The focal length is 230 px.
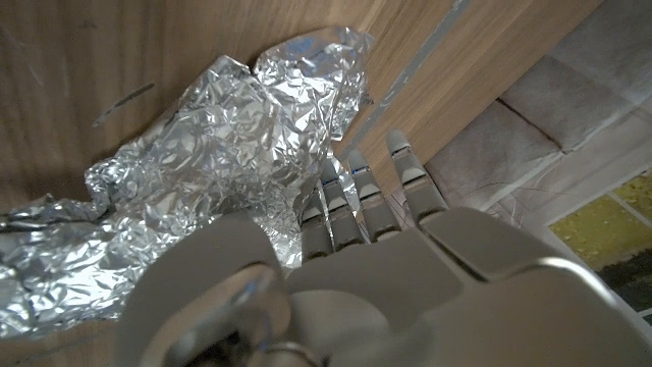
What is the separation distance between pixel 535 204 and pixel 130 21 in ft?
1.63

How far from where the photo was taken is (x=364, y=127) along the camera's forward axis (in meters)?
0.25

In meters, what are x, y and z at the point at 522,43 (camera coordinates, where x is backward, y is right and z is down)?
(-0.279, 0.247, -0.165)

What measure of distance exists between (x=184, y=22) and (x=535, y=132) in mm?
462

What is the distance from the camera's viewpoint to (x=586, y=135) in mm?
311

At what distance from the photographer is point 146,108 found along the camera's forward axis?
12.8 cm

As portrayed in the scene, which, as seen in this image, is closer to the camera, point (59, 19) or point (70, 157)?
point (59, 19)

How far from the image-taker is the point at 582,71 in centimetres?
31.1

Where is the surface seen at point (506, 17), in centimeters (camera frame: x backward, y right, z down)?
(-22.7, 18.6, -15.8)

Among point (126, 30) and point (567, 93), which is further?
point (567, 93)

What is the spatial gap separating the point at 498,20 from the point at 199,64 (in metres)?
0.28

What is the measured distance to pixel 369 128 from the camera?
10.28 inches

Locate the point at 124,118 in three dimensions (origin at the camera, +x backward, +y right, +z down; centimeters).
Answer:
(-12.7, -11.0, -3.6)

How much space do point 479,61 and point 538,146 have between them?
189 mm

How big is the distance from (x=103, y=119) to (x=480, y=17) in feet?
0.98

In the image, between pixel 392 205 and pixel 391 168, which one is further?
pixel 392 205

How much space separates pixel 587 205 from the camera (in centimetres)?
31.4

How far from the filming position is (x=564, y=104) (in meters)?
0.33

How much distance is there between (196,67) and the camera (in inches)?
4.91

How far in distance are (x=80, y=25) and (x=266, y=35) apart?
0.258 ft

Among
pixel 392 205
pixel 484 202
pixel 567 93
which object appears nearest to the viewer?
pixel 567 93

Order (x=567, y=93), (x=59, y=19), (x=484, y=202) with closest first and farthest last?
(x=59, y=19) < (x=567, y=93) < (x=484, y=202)

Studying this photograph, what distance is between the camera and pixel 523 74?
1.169 feet
